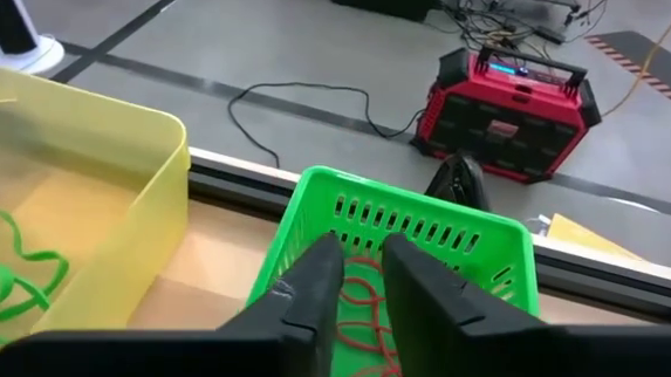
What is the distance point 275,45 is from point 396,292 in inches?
77.96

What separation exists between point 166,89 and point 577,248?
5.428ft

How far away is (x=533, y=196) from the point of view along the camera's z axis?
146.8 cm

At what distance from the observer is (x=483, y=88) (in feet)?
4.021

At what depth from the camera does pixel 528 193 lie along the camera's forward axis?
1469mm

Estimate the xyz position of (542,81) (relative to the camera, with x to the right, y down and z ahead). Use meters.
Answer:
(0.692, -0.358, 1.268)

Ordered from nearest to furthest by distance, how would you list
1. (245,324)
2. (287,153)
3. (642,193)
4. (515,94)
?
(245,324)
(515,94)
(287,153)
(642,193)

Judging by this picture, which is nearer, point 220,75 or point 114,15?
point 220,75

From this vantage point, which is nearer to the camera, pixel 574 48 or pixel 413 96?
pixel 413 96

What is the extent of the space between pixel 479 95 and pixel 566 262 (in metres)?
1.138

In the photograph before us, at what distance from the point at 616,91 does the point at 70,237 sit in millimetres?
2580

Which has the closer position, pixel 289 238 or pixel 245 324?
pixel 245 324

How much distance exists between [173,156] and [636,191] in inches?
75.31

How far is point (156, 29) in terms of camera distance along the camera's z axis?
1852 millimetres

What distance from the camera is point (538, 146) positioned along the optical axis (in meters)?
1.334

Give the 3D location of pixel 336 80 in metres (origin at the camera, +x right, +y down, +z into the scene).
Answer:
(0.005, -0.506, 1.775)

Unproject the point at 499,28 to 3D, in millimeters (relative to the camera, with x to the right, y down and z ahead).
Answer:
(1019, -995, 2358)

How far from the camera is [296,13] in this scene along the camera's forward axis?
2.141m

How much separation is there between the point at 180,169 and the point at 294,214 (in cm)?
6.0

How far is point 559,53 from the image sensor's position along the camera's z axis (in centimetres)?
228.7

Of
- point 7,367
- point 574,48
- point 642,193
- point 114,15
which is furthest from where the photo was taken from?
point 574,48

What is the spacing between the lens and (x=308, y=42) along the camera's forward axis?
76.95 inches

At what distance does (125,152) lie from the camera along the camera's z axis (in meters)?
0.210
